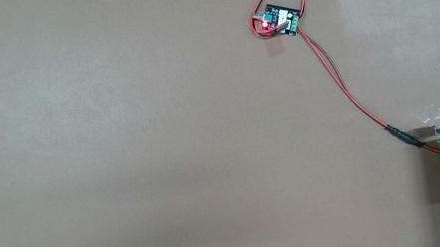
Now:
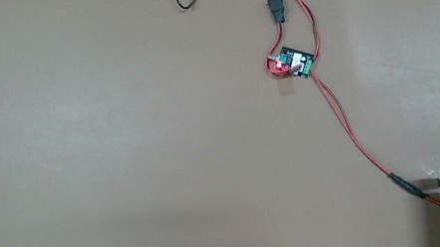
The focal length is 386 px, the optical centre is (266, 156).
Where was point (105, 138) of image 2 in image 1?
[94, 117]
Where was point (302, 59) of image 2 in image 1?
[288, 15]
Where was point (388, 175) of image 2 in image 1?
[385, 127]
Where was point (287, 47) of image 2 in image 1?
[271, 4]
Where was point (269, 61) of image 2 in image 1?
[254, 20]
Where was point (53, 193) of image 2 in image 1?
[48, 179]
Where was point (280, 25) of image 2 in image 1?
out of view
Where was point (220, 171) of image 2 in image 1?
[215, 139]
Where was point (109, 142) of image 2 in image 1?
[99, 121]
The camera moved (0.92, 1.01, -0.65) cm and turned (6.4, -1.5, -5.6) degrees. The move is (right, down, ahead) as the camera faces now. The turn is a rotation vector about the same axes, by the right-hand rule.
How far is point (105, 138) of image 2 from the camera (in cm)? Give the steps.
In image 1: (94, 117)
Lens distortion: small
Corrected for the turn = (94, 117) rotated by (-6.4, 1.5, 5.6) degrees = (110, 145)
Shift in y = 145 - 138 = 7 px, too small to triangulate
Depth: about 61.1 cm
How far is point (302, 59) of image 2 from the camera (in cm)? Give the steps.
In image 1: (288, 15)
Lens distortion: small
Corrected for the turn = (288, 15) rotated by (-6.4, 1.5, 5.6) degrees = (308, 65)
Shift in x = 308 - 302 = 6 px, too small to triangulate
Depth: about 55.9 cm
